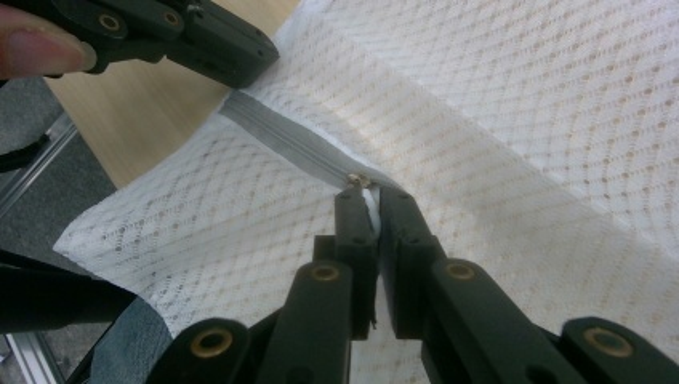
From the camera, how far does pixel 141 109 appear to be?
0.592 ft

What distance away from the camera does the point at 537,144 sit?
129mm

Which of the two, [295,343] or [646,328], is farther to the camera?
[646,328]

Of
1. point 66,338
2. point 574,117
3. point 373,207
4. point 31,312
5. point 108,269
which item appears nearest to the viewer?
point 373,207

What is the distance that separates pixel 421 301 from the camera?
0.074m

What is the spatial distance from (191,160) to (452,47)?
125mm

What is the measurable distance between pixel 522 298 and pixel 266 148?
118 mm

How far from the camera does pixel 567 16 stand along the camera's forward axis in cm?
13.2

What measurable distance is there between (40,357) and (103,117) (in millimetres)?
1178

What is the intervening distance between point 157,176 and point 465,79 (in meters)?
0.141

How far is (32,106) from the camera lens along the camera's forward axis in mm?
1162

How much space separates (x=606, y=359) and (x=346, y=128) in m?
0.117

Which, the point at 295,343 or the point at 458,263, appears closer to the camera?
the point at 295,343

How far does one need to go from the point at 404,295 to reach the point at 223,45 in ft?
0.378

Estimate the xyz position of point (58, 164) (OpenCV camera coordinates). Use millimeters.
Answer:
(-880, -87, 1084)

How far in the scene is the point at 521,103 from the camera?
13.3cm

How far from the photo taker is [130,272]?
6.03 inches

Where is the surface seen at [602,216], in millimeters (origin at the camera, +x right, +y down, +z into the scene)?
(92, 9, 120)

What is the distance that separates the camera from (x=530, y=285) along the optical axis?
0.123m

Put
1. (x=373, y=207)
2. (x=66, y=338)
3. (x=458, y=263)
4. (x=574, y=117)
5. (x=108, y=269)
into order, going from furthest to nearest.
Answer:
(x=66, y=338) > (x=108, y=269) > (x=574, y=117) > (x=373, y=207) > (x=458, y=263)

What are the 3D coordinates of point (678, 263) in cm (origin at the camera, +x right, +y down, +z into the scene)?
(10.9, 2.3, 11.2)

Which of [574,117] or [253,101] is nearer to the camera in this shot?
[574,117]

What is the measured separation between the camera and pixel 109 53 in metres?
0.105
